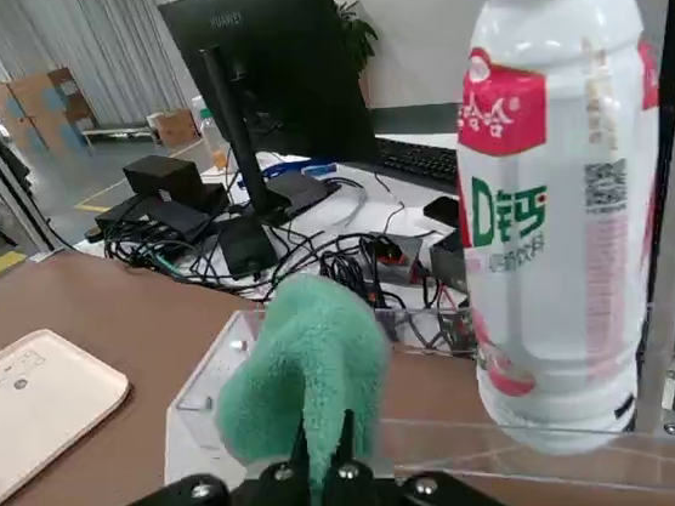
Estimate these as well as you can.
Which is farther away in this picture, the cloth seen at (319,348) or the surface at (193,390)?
The surface at (193,390).
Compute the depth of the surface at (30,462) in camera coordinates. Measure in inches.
20.4 inches.
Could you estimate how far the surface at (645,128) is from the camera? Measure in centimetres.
13.2 centimetres.
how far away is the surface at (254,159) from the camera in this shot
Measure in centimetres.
93.5 centimetres.
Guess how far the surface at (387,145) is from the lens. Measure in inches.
42.8 inches.
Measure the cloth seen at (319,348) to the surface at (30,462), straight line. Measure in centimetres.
53.7 centimetres.
